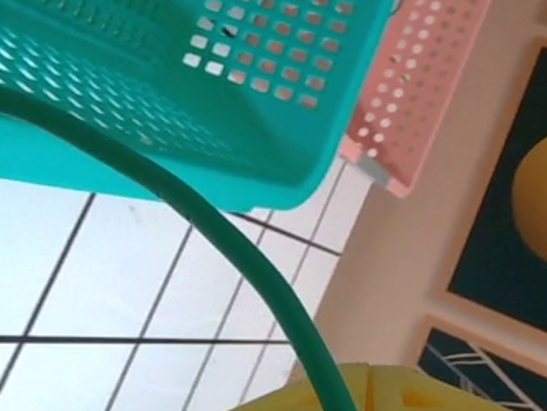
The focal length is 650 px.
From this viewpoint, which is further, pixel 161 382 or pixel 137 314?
pixel 161 382

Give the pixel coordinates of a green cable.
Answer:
(168, 191)

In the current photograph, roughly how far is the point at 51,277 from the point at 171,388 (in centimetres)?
18.2

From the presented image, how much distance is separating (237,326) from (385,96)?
0.783 feet

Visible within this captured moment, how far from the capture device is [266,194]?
0.29 m

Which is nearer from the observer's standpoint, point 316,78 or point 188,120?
point 188,120

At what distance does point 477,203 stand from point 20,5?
56.1 centimetres

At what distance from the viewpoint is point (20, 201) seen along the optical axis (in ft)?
1.05

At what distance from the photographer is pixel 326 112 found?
0.33 m

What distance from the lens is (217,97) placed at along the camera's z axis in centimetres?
34.3

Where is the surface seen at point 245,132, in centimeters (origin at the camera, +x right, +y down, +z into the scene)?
(-1.3, -3.7, 33.1)

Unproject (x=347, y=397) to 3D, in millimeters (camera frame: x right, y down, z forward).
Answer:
(7, 19, 65)

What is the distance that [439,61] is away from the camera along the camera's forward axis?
1.858 feet

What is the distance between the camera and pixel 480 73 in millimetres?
745

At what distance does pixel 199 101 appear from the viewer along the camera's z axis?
342 millimetres

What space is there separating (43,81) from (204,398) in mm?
390

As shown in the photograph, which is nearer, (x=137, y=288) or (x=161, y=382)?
(x=137, y=288)

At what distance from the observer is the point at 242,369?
60.1cm
